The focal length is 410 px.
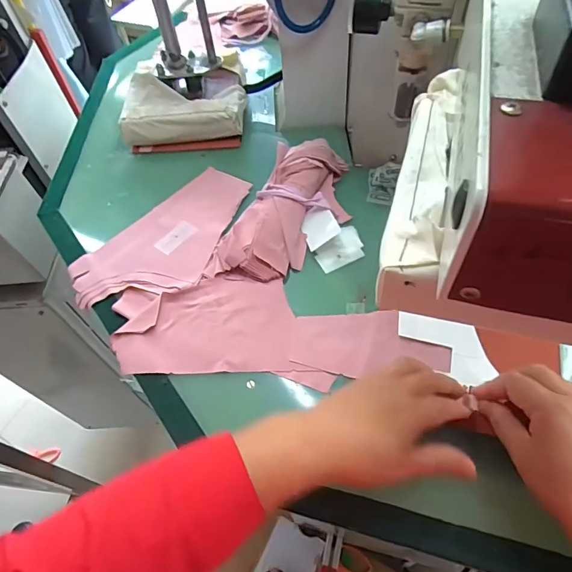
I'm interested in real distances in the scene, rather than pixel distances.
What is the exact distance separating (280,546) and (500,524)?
114.5 cm

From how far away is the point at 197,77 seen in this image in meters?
0.58

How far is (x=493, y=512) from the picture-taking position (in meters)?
0.30

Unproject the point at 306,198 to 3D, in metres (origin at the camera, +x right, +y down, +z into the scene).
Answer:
(0.024, -0.103, 0.480)

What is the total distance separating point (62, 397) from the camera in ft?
5.98

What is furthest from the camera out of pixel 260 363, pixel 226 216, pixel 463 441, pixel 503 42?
pixel 226 216

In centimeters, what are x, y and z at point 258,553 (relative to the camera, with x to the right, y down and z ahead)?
(-8.6, 82.1, 125.8)

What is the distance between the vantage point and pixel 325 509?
29.3 cm

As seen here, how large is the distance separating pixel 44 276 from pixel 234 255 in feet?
1.46

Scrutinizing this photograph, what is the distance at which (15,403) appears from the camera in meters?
1.57

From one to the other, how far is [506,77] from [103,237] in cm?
46.1

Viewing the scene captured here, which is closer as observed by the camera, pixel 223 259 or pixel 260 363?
pixel 260 363

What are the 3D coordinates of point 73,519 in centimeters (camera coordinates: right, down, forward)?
(-13.0, 14.3, 25.0)

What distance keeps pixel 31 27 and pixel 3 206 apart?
15.85 inches

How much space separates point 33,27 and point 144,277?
65.4 cm

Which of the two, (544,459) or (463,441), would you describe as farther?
(463,441)

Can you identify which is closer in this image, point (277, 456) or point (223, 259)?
point (277, 456)

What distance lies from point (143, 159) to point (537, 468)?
22.75 inches

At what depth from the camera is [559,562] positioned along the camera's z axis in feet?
0.89

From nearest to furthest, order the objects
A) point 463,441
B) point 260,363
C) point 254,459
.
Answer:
point 254,459, point 463,441, point 260,363

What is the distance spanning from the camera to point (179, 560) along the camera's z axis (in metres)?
0.25

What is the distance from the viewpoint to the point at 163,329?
416 millimetres

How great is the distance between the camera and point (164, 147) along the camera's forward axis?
0.59 metres
